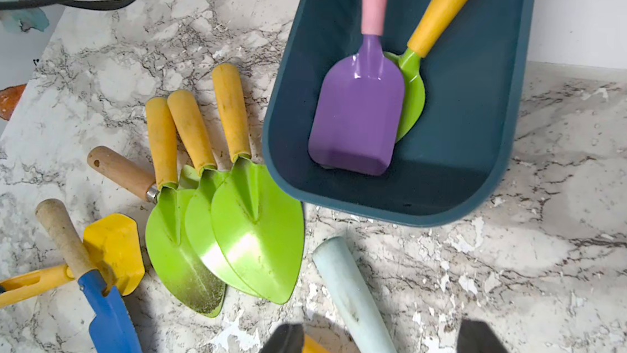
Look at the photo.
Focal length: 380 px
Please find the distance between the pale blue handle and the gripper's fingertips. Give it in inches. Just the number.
6
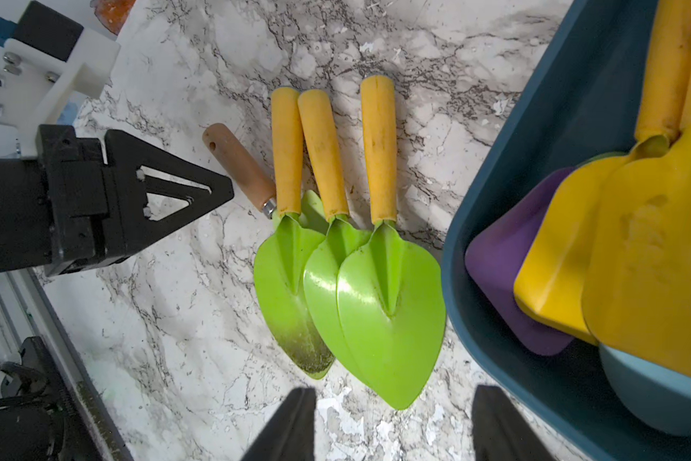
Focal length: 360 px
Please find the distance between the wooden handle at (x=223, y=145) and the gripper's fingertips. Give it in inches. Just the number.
10
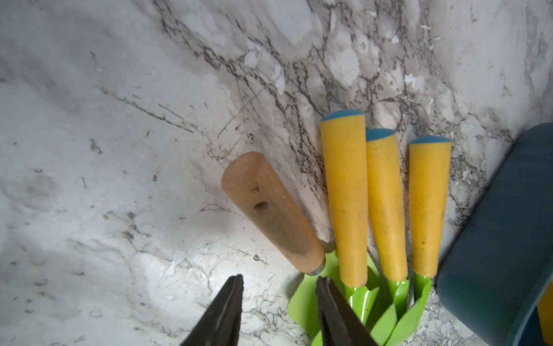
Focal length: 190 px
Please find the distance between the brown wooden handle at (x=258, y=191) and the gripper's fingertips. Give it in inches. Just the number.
2
